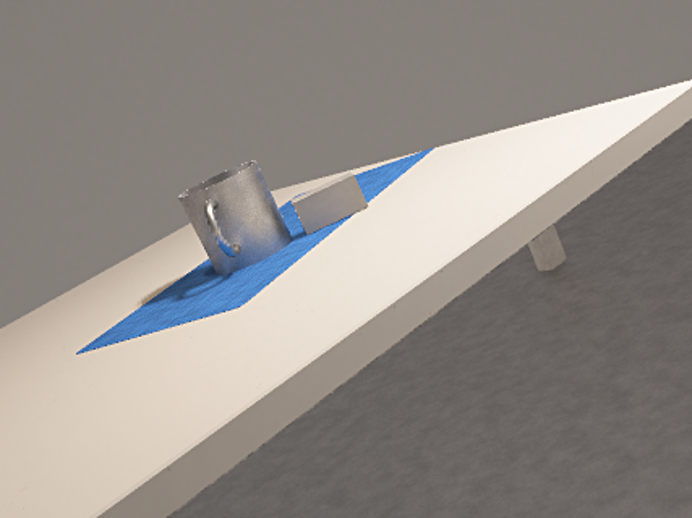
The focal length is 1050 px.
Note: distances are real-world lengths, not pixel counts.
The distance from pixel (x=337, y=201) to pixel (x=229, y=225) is 11.8 centimeters.
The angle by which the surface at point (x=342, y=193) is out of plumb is 0 degrees.
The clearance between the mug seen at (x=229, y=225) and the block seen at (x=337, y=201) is 1.5 centimeters.
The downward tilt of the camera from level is 12 degrees.
